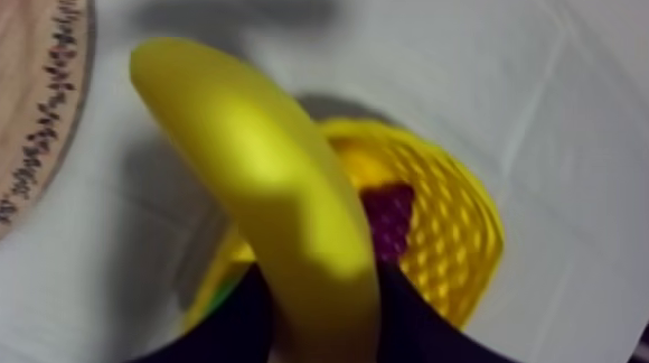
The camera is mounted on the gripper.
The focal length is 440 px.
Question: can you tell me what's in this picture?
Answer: a yellow banana is held by dark gripper fingers above a yellow basket with something purple in it, on a white surface.

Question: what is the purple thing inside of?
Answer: the yellow basket

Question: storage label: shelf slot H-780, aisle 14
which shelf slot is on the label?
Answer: H-780

Question: How far away from the viewer does pixel x=33, y=161 sit? (Unit: cm) Number only.
Answer: 25.9

Question: Give me the range from the camera to the banana seen at x=276, y=202. (Unit: cm) Number only.
Answer: 10.0

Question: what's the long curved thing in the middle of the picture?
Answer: a yellow banana

